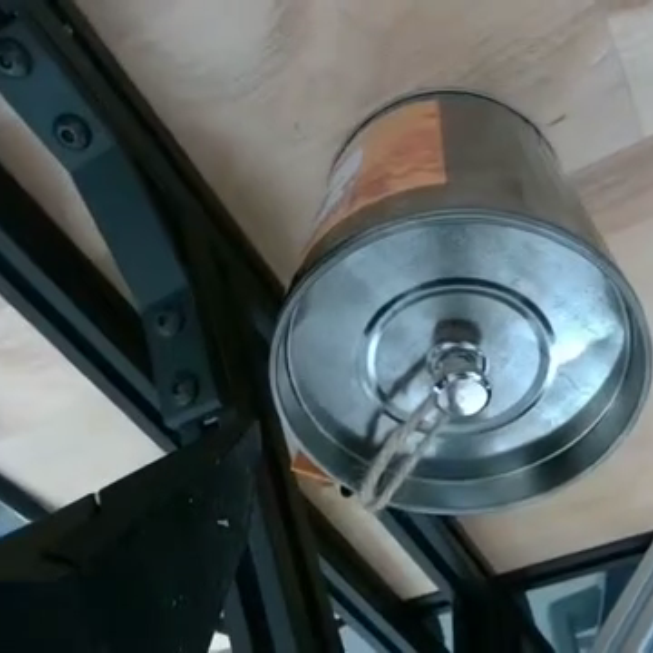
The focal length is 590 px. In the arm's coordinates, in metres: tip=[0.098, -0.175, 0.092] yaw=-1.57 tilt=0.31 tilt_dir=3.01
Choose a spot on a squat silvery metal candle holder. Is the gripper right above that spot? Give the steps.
Squat silvery metal candle holder: at (450, 370)
Going straight down, the gripper lands at: (462, 374)
Gap right in the picture ≈ -0.003 m
Gap up in the picture ≈ 0.000 m
Picture right, in the arm's axes = (cos(yaw), sin(yaw)) = (cos(-1.57), sin(-1.57)) = (0.001, -1.000)
Picture up, in the arm's axes = (-sin(yaw), cos(yaw)) = (1.000, 0.001)
Move = gap right · picture right + gap up · picture up = -0.003 · (0.001, -1.000) + 0.000 · (1.000, 0.001) = (0.000, 0.003) m
Target = tip + move = (0.098, -0.175) + (0.000, 0.003) = (0.098, -0.172) m
Length of the move = √(0.000² + 0.003²) = 0.003 m
Lined up (within 0.02 m)? 0.003 < 0.02, so yes
